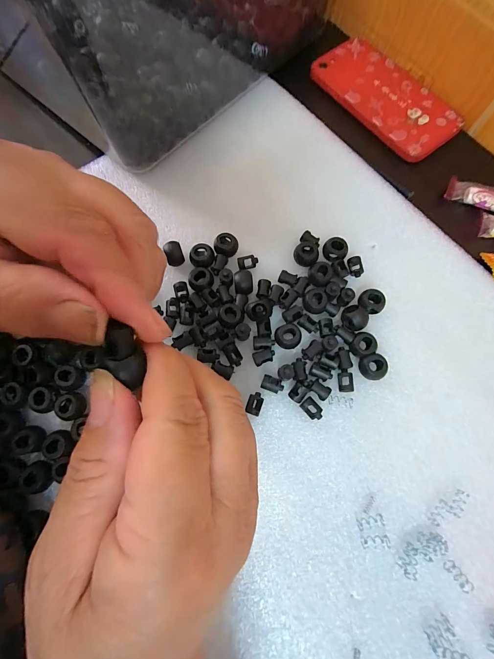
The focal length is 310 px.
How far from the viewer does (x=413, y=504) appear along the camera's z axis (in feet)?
0.615

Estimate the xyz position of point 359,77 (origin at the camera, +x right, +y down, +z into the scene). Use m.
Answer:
(0.107, -0.239, 0.291)

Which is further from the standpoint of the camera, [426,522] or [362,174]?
[362,174]

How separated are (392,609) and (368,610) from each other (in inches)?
0.56

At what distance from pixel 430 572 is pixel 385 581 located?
0.026m

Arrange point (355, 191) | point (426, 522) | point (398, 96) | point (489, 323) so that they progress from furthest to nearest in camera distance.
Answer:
1. point (398, 96)
2. point (355, 191)
3. point (489, 323)
4. point (426, 522)

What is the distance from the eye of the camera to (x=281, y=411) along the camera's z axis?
202 millimetres

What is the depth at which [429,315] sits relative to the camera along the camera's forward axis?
0.226 meters

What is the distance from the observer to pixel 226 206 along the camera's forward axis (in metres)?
0.244

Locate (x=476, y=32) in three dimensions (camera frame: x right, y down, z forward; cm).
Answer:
(18.0, -23.3, 24.0)

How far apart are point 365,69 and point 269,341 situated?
28.8 centimetres

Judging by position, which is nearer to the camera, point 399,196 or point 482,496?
point 482,496

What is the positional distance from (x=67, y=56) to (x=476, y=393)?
36.8cm

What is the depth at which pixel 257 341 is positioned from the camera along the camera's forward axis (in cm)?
20.6

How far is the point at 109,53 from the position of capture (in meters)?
0.221

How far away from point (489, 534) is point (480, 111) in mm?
331

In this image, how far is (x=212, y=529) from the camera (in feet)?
0.290

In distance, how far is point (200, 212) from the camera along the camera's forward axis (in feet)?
0.802

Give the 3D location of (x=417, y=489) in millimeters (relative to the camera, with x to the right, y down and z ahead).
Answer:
(106, 100, 190)

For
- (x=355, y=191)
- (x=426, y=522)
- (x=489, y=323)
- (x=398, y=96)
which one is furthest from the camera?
(x=398, y=96)

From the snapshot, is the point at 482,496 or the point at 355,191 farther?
the point at 355,191

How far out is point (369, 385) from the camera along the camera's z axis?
208mm

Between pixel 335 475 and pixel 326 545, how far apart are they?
0.039 metres
